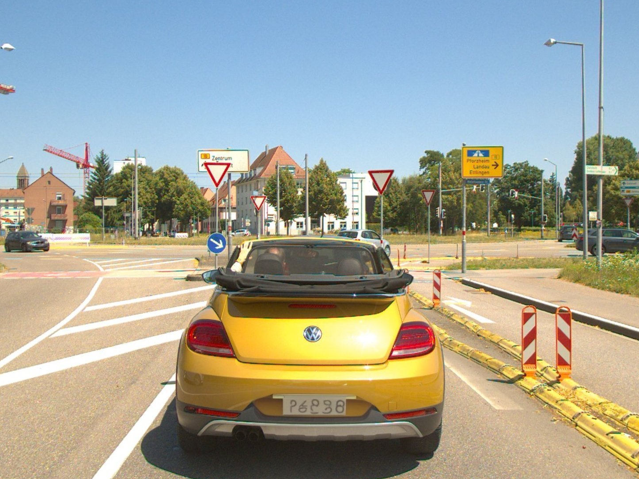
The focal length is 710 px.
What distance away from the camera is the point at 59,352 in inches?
364

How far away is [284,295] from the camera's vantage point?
4.49 meters

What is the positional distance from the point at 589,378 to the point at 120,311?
915 cm

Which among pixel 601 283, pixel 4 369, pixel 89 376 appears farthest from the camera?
pixel 601 283

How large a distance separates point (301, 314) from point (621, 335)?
7936mm

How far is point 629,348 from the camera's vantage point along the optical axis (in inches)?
377

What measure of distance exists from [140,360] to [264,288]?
4.25 meters

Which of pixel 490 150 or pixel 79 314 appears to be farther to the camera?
pixel 490 150

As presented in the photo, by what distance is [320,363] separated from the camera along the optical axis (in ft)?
13.9

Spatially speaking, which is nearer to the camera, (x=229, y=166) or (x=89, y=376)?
(x=89, y=376)

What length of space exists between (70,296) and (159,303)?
3.57 metres

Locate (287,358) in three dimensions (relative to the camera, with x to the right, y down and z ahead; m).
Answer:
(-0.19, 0.68, 4.32)

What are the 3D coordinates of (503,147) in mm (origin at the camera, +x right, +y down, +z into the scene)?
(6649, -3176, 25755)

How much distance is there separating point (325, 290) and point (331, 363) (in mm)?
564

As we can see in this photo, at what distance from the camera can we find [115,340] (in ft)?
33.0

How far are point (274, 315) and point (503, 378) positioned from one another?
12.8 feet

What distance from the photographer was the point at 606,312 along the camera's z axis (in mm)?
12647

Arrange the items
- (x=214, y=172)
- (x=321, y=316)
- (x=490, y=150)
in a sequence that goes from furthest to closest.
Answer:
(x=490, y=150) → (x=214, y=172) → (x=321, y=316)

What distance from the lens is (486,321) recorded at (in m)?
12.4

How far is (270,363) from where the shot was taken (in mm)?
4298

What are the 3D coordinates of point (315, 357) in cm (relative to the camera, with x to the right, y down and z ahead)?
(-3, 68, 432)

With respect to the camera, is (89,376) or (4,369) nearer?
(89,376)

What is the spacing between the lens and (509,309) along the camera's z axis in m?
14.4
